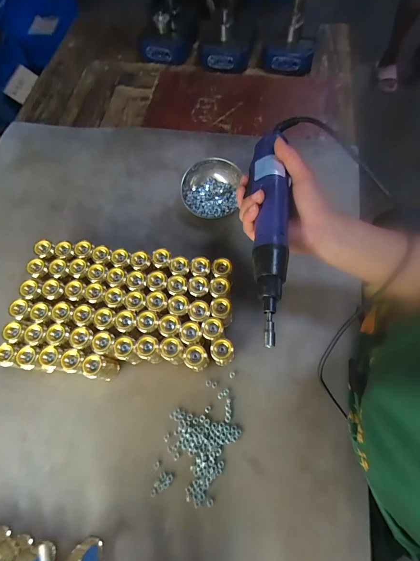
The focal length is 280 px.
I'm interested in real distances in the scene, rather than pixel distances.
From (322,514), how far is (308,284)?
1.025 ft

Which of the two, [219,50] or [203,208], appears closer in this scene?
[203,208]

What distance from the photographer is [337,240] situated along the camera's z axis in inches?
12.02

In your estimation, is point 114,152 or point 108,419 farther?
point 114,152

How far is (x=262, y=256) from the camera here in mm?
291

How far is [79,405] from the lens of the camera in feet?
1.356

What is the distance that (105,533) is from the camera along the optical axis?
0.350m

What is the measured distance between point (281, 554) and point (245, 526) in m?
0.052

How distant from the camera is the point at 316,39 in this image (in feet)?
2.256

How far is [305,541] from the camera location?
0.336m

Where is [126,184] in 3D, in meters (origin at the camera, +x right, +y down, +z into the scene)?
(-0.166, -0.190, 0.570)

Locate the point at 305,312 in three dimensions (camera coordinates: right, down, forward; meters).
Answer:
(0.154, 0.052, 0.442)

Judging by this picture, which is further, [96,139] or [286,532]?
[96,139]

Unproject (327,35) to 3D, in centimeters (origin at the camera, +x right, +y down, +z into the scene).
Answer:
(29.2, -60.4, 71.0)

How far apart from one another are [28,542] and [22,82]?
162.3 cm

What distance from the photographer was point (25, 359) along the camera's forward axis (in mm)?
389

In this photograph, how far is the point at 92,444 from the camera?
15.42 inches

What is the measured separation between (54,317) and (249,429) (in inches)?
12.76

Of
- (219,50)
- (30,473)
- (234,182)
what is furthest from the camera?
(219,50)

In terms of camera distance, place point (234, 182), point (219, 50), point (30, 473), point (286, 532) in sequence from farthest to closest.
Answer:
point (219, 50) > point (234, 182) > point (30, 473) > point (286, 532)

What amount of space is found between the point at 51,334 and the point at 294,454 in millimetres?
379

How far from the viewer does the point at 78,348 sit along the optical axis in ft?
1.288

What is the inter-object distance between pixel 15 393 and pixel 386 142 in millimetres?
1582
